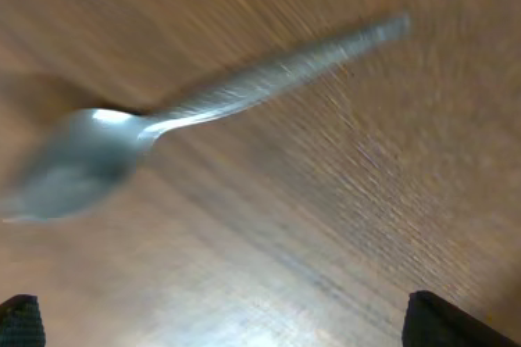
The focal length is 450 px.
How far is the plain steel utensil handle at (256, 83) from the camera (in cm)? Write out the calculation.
Physical size ≈ 8.9 cm
Edge pixels: (159, 126), (407, 17)
Size in the image = √((407 - 159)² + (126 - 17)²) = 271 px
Depth = focal length · physical size / size in the image = 450 · 8.9 / 271 = 14.8 cm
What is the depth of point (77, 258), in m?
0.162
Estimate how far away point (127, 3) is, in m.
0.134
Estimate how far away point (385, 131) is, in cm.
16.2
